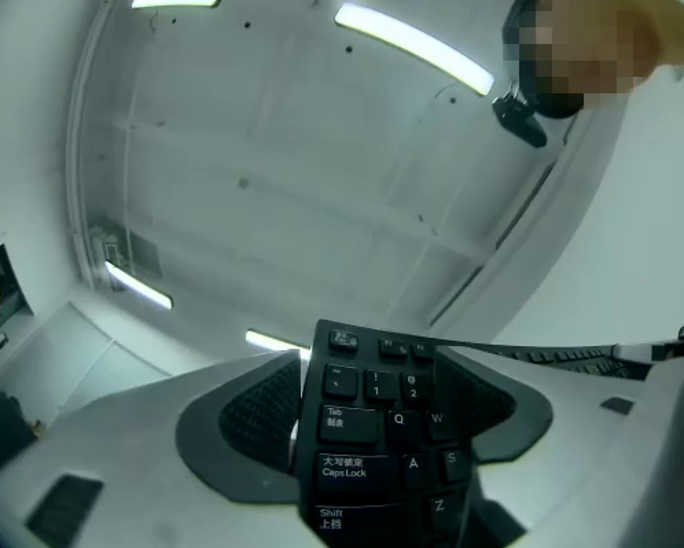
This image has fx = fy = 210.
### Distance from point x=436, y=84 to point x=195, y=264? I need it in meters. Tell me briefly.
Straight-line distance, point x=195, y=264 to point x=436, y=84: 3.59 m.

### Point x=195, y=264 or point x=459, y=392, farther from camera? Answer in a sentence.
Of the pair point x=195, y=264 and point x=459, y=392, the one farther out is point x=195, y=264.

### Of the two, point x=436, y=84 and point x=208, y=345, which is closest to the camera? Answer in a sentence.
Comparing point x=436, y=84 with point x=208, y=345, the nearer to the camera is point x=436, y=84.

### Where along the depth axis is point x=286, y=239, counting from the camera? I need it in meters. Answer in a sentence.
From where the picture was taken, point x=286, y=239 is about 2.42 m away.

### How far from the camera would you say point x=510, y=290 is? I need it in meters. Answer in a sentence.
Point x=510, y=290 is at a depth of 1.78 m.

